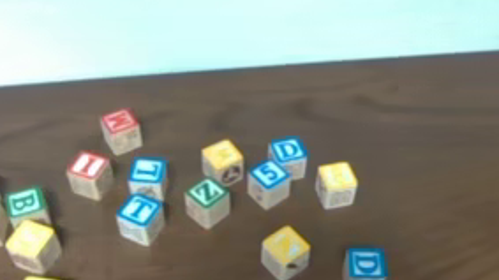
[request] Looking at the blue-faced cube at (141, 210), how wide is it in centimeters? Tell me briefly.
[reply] The width of the blue-faced cube at (141, 210) is 3.9 cm.
